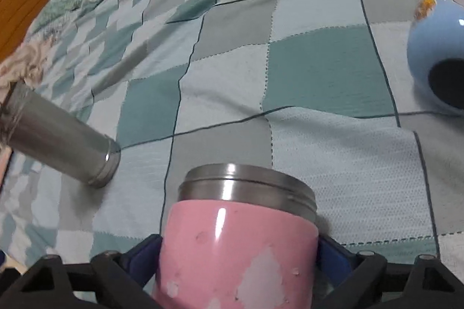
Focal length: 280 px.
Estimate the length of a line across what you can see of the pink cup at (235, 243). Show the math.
Actual size ≈ 6.7 cm
Edges: (162, 238), (317, 249)
Size in the image = √((317 - 162)² + (249 - 238)²) = 155 px
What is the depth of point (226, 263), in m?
0.10
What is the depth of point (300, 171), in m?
0.18
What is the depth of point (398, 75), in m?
0.18
